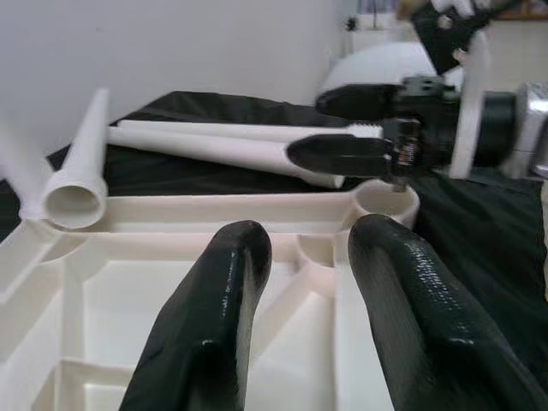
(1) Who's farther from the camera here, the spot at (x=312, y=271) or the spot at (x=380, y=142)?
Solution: the spot at (x=312, y=271)
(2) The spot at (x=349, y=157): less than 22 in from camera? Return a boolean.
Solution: true
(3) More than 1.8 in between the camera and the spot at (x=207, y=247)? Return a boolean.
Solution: true
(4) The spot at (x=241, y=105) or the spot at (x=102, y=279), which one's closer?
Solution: the spot at (x=102, y=279)
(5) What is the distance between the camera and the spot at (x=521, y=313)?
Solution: 10.4 in
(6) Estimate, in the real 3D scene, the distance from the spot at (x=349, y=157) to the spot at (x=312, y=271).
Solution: 3.9 in
